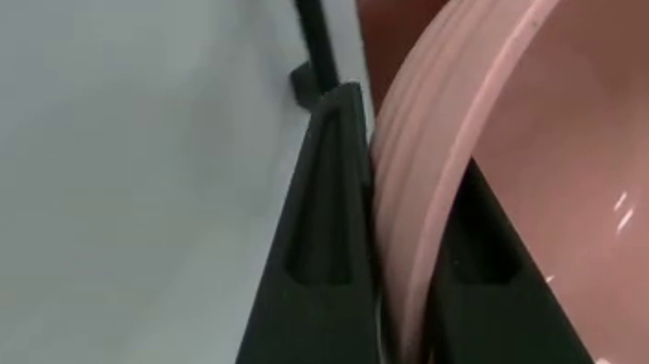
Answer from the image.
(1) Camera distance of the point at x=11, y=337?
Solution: Around 22 cm.
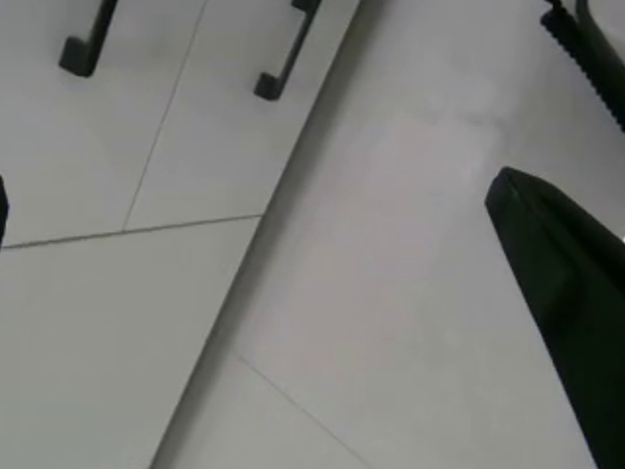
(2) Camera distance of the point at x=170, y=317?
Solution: Around 61 cm.
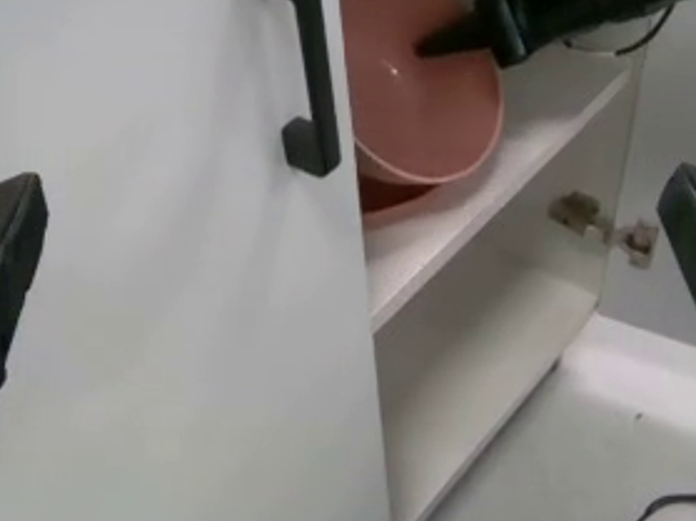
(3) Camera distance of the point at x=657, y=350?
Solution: Around 98 cm.
